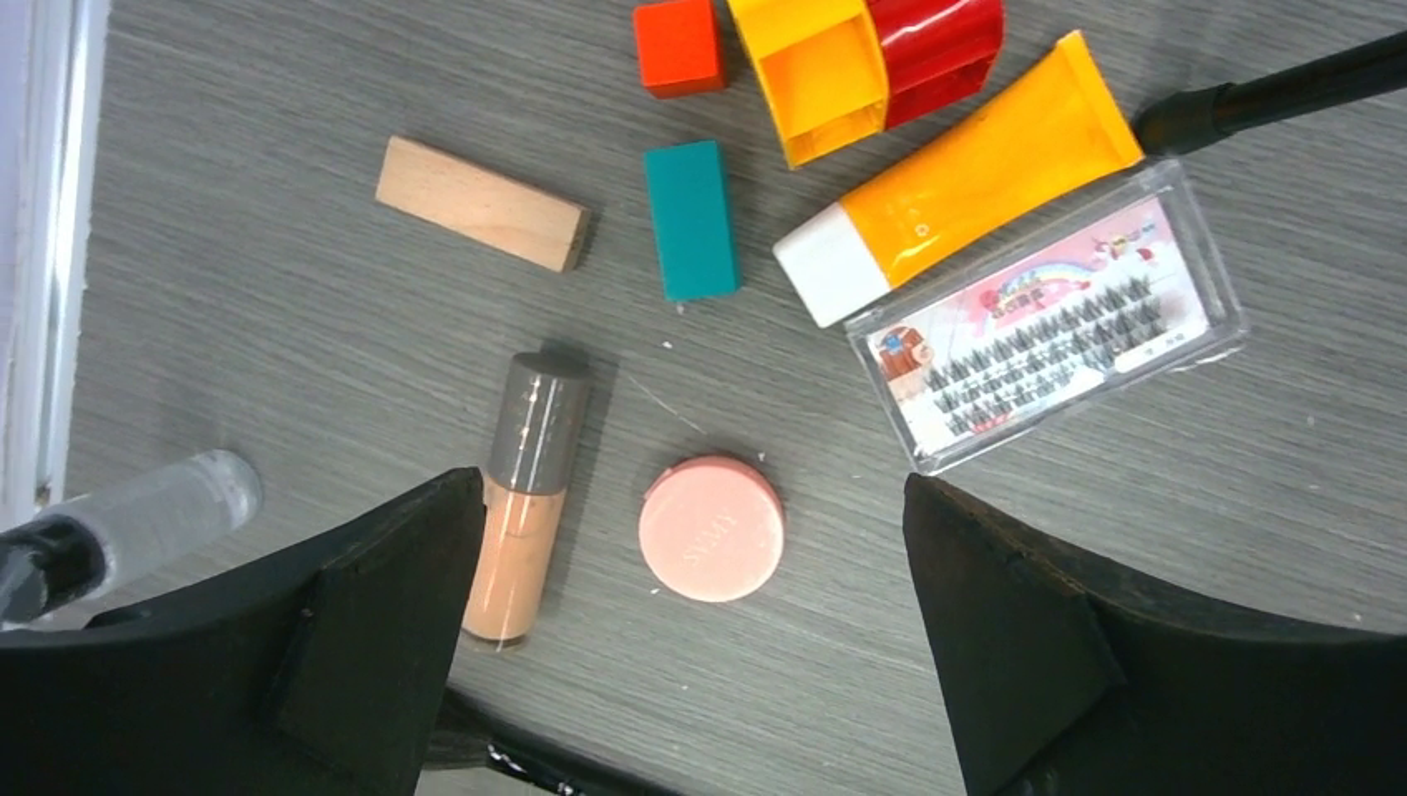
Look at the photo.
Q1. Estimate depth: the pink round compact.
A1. 26.7 centimeters

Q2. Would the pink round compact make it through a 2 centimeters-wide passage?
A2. nope

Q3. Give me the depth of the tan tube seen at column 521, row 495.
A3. 26.1 centimeters

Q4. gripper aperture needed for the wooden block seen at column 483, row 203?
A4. 2.5 centimeters

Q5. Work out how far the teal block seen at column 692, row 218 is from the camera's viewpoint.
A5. 23.6 centimeters

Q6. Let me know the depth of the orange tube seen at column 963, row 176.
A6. 22.9 centimeters

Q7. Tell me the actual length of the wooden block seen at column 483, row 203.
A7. 7.8 centimeters

